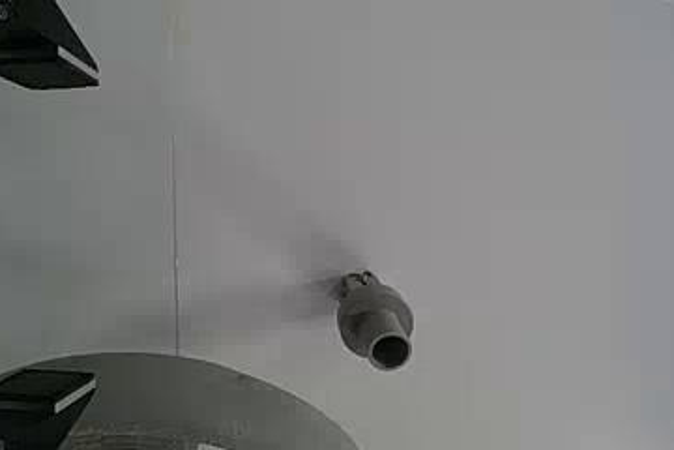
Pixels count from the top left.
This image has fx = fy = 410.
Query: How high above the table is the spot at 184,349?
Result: 0.0 centimetres.
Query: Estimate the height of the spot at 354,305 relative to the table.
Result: 7.2 centimetres.
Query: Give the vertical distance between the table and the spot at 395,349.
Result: 10.0 centimetres.
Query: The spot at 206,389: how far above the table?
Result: 24.5 centimetres.
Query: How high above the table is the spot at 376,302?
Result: 7.6 centimetres.
